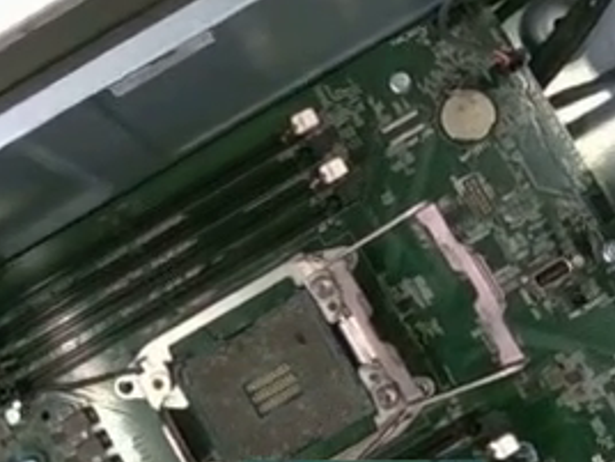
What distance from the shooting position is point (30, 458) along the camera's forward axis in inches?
13.01

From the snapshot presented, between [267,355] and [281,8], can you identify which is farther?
[267,355]

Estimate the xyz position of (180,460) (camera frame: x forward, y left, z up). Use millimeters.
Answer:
(331, 46, -83)

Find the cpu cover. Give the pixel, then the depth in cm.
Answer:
[462,290], 33.9 cm

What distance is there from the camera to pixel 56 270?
341 millimetres

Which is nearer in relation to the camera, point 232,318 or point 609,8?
point 232,318

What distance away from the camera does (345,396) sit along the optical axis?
0.334 m

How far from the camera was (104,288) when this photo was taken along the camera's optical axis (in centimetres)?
34.0

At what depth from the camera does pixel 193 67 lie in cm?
25.5

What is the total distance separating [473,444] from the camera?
33.0cm

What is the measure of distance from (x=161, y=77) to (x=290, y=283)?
0.114 meters

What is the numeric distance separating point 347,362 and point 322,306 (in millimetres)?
22

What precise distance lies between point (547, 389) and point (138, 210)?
16.5 centimetres

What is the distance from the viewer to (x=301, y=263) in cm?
33.8

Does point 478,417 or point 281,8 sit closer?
point 281,8

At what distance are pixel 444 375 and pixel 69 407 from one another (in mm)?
139

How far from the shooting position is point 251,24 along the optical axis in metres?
0.245

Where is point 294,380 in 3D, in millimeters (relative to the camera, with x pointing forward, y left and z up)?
(335, 5, -55)
